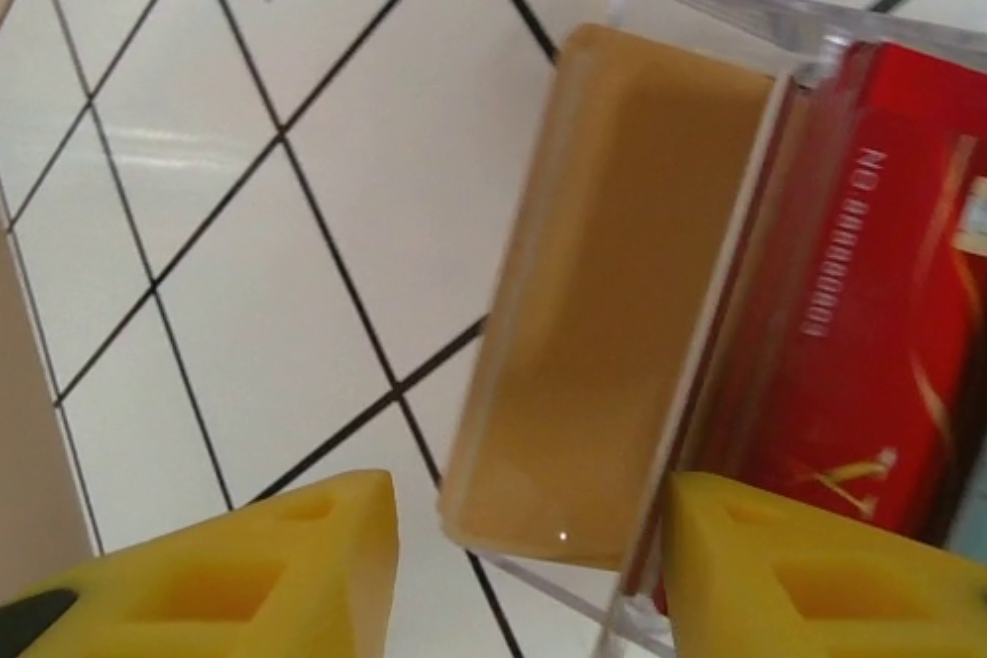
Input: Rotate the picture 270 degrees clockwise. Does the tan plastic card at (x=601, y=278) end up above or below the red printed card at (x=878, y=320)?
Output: below
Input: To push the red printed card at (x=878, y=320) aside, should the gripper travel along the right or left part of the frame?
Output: right
